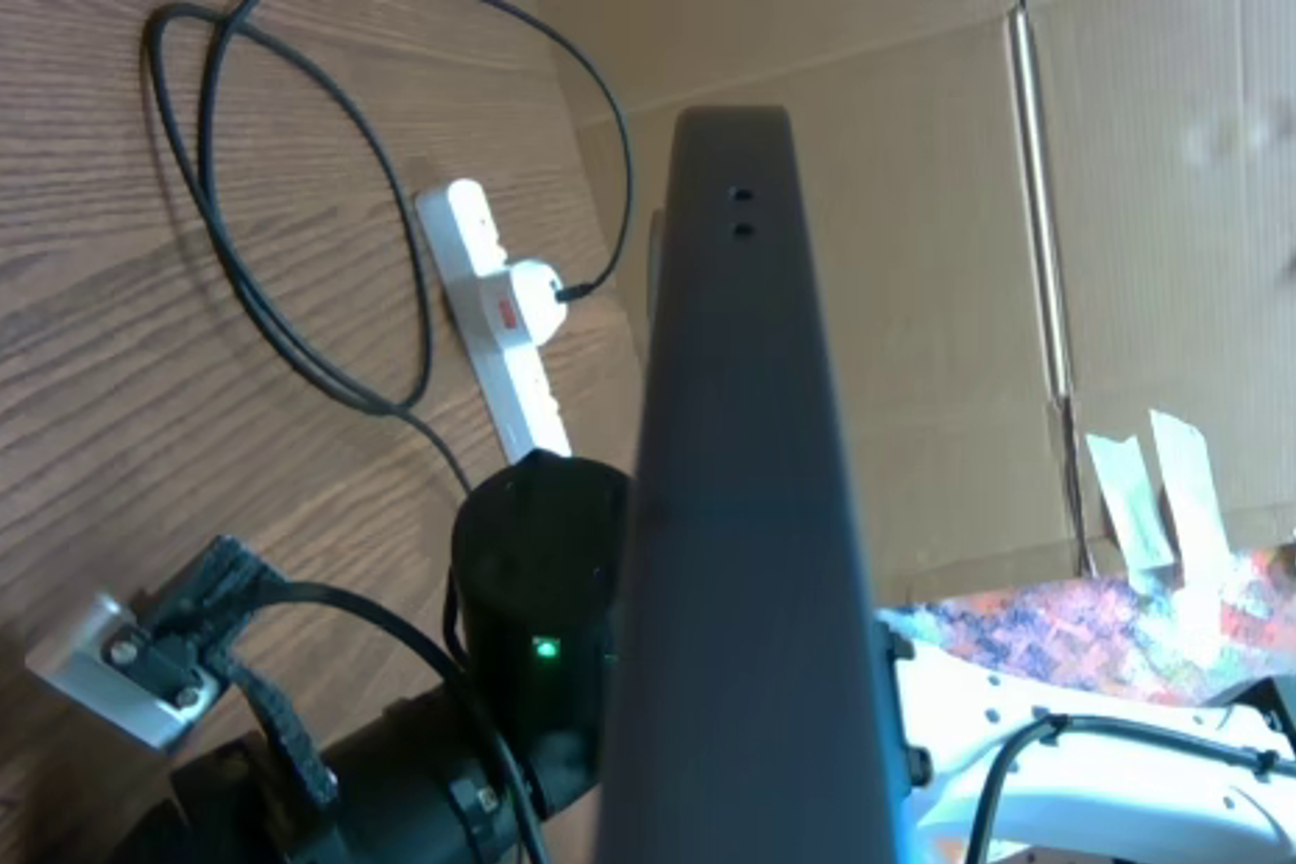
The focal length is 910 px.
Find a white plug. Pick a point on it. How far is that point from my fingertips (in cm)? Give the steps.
Where the fingertips would meet: pixel (732, 824), depth ≈ 9.5 cm
White plug: pixel (500, 294), depth ≈ 55.7 cm
Forward = object depth - fingertip depth = 55.7 - 9.5 = 46.2 cm
Right of the fingertips ≈ -14.7 cm
Down from the fingertips ≈ -16.3 cm
Straight-line distance = sqrt(forward^2 + right^2 + down^2) = sqrt(46.2^2 + (-14.7)^2 + (-16.3)^2) = 51.1 cm
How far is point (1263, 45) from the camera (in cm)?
82.0
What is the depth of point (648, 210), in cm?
92.1
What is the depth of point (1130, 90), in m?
0.844
